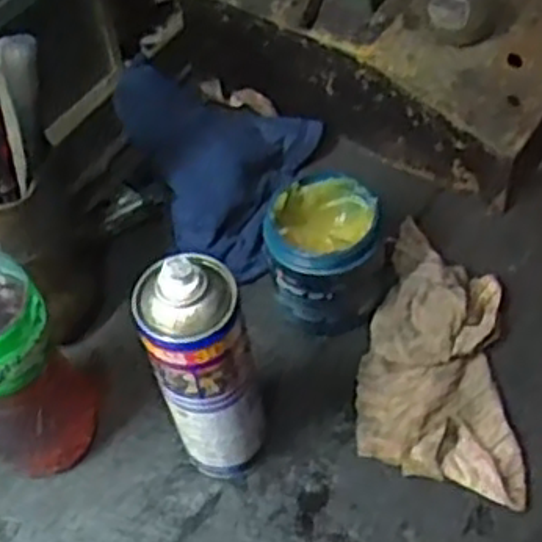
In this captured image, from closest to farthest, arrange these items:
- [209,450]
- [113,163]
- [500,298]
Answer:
[209,450] < [500,298] < [113,163]

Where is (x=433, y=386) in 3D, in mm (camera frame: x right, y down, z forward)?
(124, 88, 727)

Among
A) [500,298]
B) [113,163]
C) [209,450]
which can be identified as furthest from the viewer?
[113,163]

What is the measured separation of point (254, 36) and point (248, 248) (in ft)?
0.65

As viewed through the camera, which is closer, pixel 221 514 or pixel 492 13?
pixel 221 514

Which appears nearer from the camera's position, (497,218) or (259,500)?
(259,500)

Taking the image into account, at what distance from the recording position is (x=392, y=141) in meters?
0.85

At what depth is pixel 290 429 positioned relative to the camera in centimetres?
74.0

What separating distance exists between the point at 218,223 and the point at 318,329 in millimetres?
120

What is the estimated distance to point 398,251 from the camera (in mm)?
800

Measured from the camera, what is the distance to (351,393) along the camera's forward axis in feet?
2.45

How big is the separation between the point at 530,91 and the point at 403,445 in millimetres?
324

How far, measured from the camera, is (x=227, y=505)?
27.56 inches

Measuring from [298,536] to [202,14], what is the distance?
0.48 meters

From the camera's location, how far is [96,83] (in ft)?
3.12

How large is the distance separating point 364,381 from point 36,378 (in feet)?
0.85

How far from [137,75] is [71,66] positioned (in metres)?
0.14

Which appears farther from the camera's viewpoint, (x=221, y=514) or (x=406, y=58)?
(x=406, y=58)

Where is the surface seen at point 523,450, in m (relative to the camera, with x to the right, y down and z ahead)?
(0.191, 0.136, 0.720)

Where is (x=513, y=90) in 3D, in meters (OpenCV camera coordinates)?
(0.204, -0.153, 0.807)

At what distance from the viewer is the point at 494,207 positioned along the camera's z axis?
835mm

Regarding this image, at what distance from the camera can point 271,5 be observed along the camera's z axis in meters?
0.85

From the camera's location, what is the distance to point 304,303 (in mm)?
749
